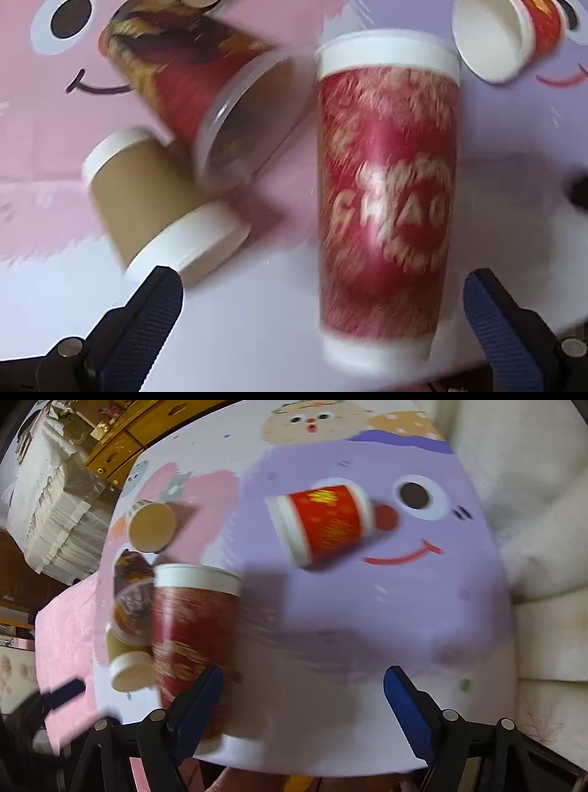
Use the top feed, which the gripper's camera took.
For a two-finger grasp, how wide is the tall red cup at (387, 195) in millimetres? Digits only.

72

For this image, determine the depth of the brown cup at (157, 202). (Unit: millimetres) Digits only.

175

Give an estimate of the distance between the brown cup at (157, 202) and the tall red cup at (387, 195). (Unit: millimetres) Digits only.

115

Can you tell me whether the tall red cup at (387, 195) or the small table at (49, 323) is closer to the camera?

tall red cup

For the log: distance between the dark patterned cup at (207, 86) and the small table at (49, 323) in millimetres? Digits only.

222

